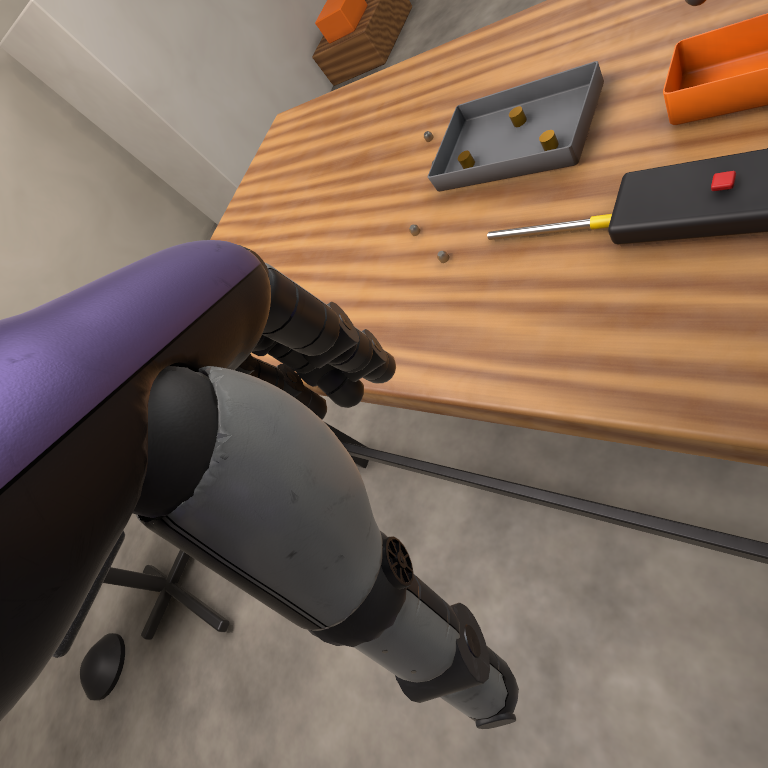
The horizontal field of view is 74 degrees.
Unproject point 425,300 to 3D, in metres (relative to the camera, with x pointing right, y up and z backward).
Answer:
(0.062, 0.125, -0.759)

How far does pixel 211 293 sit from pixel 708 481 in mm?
1287

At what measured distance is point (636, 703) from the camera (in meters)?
1.047

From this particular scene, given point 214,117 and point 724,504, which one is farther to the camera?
point 214,117

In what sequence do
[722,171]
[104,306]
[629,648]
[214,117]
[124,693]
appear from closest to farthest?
1. [104,306]
2. [722,171]
3. [629,648]
4. [124,693]
5. [214,117]

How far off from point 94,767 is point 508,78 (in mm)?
2520

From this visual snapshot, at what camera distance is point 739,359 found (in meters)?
0.477

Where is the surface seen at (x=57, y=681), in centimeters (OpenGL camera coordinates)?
(-142.8, -130.2, -222.1)

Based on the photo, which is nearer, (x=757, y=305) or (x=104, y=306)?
(x=104, y=306)

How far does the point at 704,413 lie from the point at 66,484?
0.524m

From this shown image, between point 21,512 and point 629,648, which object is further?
point 629,648

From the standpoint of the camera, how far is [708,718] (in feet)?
3.199

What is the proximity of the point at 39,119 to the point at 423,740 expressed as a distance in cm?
330.7

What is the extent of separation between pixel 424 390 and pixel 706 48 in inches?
21.45

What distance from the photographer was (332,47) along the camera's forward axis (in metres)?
3.051

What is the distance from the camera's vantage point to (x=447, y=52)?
104.5cm

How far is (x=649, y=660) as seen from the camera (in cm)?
106.6

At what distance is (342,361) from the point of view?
294 mm

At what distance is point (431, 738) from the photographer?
124.4cm

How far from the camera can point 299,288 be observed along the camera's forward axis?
0.241m

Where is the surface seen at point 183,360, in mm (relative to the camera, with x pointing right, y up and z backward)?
(-53, 6, -134)

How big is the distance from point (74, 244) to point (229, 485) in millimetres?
3326

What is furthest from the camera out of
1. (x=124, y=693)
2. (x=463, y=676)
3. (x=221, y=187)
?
(x=221, y=187)
